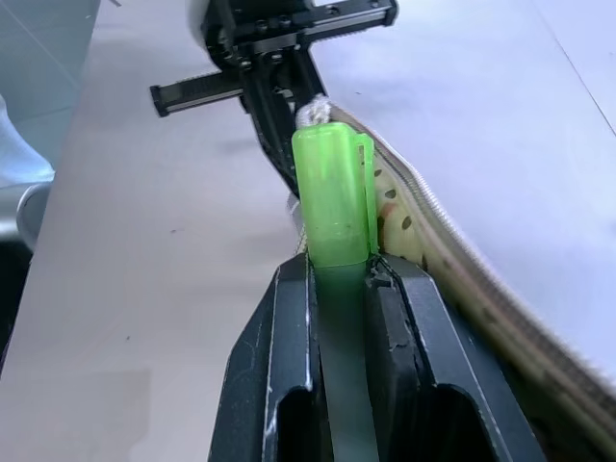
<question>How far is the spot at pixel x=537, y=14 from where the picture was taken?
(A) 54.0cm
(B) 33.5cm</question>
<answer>(B) 33.5cm</answer>
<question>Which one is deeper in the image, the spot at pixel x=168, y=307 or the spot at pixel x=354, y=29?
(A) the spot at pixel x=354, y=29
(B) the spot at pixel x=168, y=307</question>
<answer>(B) the spot at pixel x=168, y=307</answer>
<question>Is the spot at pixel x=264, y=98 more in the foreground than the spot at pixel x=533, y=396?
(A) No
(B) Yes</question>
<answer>(A) No</answer>
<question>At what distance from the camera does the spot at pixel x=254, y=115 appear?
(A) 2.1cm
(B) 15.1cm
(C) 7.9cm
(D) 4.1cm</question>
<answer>(B) 15.1cm</answer>
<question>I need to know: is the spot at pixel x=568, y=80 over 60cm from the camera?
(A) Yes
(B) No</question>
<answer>(B) No</answer>
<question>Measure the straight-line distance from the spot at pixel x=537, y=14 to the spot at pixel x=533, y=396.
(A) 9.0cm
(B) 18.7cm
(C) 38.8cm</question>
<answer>(C) 38.8cm</answer>
